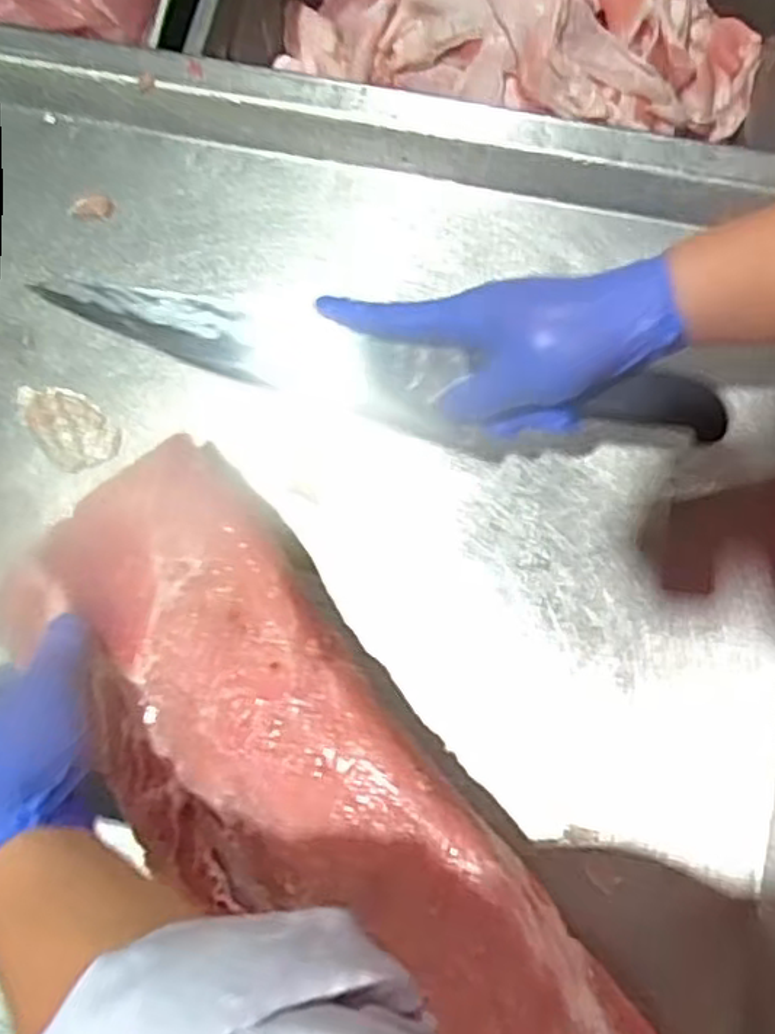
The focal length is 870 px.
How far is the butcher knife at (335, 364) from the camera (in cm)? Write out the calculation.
Edge pixels: (37, 294), (724, 412)
Real span across the line of sight ≈ 36.5 cm
Apparent span = √((724 - 37)² + (412 - 294)²) = 697 px
Depth = focal length · real span / apparent span = 870 · 36.5 / 697 = 45.6 cm
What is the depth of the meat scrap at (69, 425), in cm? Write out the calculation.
Edge pixels: (24, 387), (93, 469)
Real span across the line of sight ≈ 6.6 cm
Apparent span = √((93 - 24)² + (469 - 387)²) = 107 px
Depth = focal length · real span / apparent span = 870 · 6.6 / 107 = 53.7 cm
